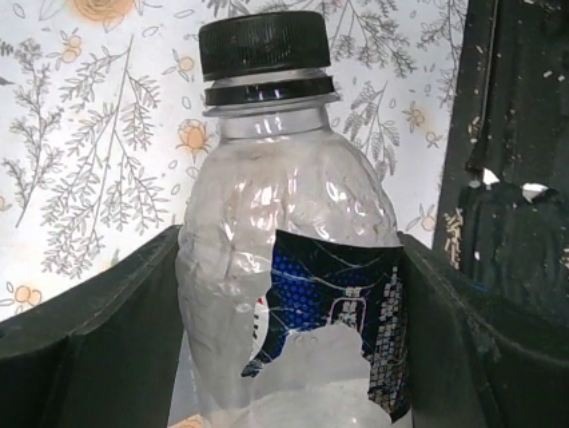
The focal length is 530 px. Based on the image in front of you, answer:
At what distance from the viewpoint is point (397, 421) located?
12.0 centimetres

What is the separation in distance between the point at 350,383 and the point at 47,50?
0.312 m

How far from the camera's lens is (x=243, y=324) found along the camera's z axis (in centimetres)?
10.8

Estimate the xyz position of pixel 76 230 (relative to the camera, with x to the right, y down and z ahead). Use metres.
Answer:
(-0.124, 0.010, 0.318)

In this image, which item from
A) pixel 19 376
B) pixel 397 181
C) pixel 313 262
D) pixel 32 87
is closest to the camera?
pixel 19 376

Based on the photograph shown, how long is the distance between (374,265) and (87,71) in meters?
0.283

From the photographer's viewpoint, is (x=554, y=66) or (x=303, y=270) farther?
(x=554, y=66)

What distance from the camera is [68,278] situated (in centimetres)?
31.4

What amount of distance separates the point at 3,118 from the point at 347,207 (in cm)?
29.8

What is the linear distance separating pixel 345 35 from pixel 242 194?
243mm

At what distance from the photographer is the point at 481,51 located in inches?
12.65

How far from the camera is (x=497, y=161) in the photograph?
312 millimetres

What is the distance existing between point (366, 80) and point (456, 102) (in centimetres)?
5.7

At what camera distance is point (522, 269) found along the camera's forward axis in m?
0.302

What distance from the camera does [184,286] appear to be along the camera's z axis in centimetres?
12.1

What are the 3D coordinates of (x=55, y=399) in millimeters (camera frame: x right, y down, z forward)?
(-30, 24, 70)

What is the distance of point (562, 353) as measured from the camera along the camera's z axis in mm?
68

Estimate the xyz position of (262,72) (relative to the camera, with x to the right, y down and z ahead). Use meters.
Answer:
(-0.005, -0.029, 0.107)

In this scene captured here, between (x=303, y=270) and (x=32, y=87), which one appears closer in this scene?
(x=303, y=270)

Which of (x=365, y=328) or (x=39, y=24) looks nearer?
(x=365, y=328)

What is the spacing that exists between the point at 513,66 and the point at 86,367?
316mm

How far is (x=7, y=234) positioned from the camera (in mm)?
320

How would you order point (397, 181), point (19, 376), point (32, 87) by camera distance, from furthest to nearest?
1. point (32, 87)
2. point (397, 181)
3. point (19, 376)
